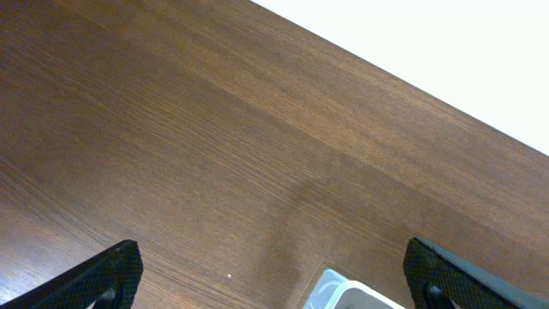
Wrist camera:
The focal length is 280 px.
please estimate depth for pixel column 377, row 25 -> 43.9 cm
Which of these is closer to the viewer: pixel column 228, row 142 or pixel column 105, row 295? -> pixel column 105, row 295
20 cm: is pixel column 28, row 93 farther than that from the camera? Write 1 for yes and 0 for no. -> 1
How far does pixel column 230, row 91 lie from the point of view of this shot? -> 41.8 cm
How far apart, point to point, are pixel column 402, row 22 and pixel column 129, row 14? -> 42.6 cm
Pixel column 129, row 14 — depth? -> 42.3 cm
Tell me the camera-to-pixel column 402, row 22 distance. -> 44.0 cm
